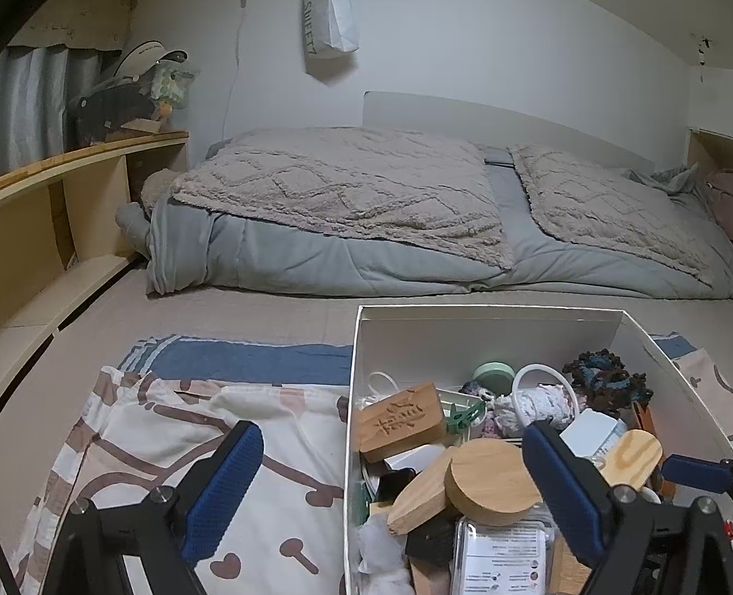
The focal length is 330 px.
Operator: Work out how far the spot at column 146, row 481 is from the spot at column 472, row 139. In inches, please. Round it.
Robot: 43 in
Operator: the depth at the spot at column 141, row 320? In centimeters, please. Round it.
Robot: 48 cm
